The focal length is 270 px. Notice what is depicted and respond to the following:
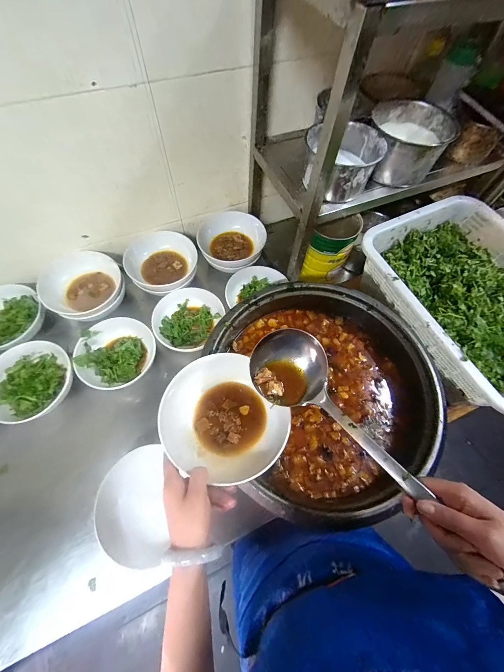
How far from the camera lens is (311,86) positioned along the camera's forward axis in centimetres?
63.6

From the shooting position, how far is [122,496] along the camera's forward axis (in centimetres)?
51.7

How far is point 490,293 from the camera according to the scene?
64.4 cm

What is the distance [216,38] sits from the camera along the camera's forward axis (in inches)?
19.12

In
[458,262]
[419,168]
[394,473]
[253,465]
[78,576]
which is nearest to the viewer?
[394,473]

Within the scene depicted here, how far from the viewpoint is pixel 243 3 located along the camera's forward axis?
18.03 inches

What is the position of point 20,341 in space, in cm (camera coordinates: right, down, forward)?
(-55.9, 1.4, 65.2)

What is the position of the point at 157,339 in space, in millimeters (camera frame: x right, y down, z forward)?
(-228, 10, 651)

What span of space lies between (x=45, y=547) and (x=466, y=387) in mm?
900

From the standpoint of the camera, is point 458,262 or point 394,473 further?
point 458,262

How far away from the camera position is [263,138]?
2.067 ft

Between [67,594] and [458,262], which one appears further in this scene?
[458,262]

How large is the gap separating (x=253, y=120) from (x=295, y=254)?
30.9 centimetres

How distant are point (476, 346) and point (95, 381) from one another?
34.71 inches

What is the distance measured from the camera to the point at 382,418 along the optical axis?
53.3cm

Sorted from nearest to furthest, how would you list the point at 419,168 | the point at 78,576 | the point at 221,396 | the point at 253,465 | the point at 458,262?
the point at 253,465, the point at 221,396, the point at 78,576, the point at 419,168, the point at 458,262

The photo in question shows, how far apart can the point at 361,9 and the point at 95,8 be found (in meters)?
0.419

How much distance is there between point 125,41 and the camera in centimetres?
44.9

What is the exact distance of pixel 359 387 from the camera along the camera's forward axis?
0.557 m

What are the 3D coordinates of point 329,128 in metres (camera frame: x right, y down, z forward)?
(0.115, -0.307, 0.398)

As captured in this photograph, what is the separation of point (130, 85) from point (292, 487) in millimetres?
780

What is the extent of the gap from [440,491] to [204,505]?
0.268 m

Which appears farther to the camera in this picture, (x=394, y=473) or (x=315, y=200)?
(x=315, y=200)
